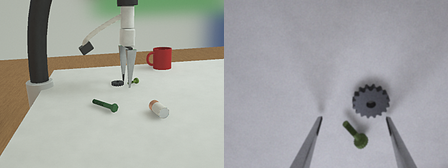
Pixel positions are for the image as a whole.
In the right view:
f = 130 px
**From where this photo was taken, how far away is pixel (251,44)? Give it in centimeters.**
12.9 cm.

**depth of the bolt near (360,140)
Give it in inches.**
6.2 in.

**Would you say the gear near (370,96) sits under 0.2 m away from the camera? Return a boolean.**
True

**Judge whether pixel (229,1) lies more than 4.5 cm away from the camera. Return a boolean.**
True

